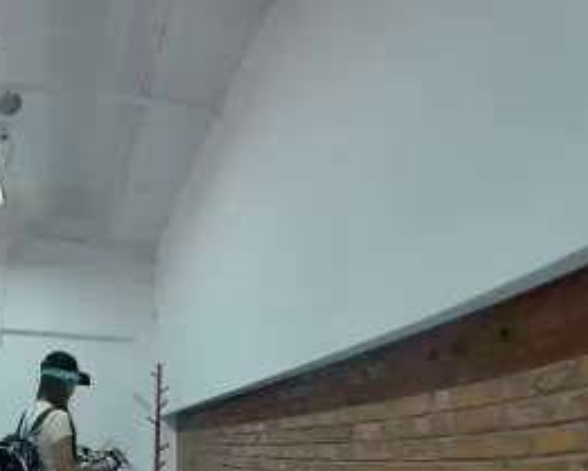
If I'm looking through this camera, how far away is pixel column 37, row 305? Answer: About 7.9 feet
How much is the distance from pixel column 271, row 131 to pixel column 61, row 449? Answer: About 5.6 feet
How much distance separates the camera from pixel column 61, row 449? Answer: About 3.3 feet
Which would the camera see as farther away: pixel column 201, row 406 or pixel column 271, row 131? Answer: Pixel column 201, row 406
